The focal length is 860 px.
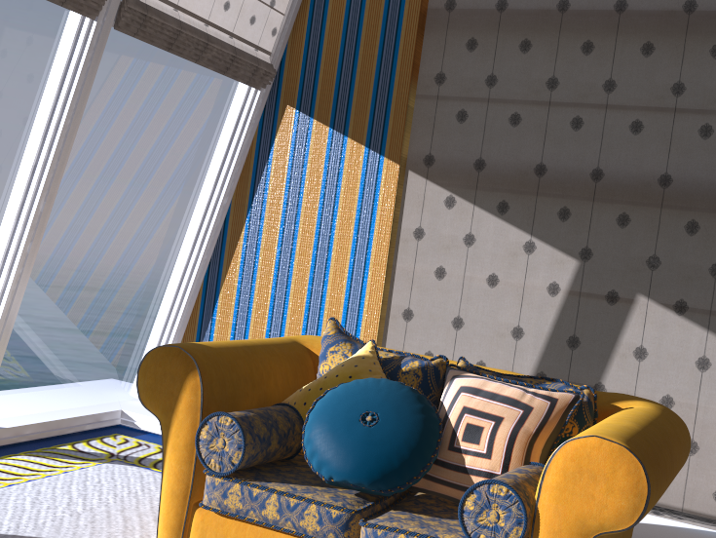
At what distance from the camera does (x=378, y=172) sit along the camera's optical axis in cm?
510

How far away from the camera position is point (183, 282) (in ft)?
18.2

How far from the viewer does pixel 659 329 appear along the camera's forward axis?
14.4 ft

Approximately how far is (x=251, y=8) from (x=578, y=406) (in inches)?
124

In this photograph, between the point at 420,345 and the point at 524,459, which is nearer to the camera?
the point at 524,459

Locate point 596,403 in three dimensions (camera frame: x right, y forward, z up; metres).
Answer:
(0.89, 3.20, -0.50)

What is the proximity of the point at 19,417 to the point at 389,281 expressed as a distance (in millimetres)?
2194

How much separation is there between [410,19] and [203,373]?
2.83m

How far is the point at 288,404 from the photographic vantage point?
3274 millimetres

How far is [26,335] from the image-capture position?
27.7 m

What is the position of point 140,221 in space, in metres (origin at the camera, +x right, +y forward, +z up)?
(-7.34, 29.50, 1.60)

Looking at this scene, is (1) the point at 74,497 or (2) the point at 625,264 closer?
(1) the point at 74,497

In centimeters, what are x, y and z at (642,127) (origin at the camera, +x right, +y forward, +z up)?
(149, 447, 74)

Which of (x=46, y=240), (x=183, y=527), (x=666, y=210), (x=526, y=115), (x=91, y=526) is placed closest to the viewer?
(x=183, y=527)

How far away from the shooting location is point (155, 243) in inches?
1178

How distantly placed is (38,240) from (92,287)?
25616 millimetres

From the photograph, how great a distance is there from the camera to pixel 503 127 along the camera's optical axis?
15.8 feet

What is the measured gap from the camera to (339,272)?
5.18 m

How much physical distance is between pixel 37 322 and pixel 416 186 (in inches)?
993

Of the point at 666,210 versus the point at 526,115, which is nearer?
the point at 666,210

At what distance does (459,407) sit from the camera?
297 cm

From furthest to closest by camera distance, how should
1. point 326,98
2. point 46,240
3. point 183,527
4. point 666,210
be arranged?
1. point 46,240
2. point 326,98
3. point 666,210
4. point 183,527

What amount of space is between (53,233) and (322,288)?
24382 mm
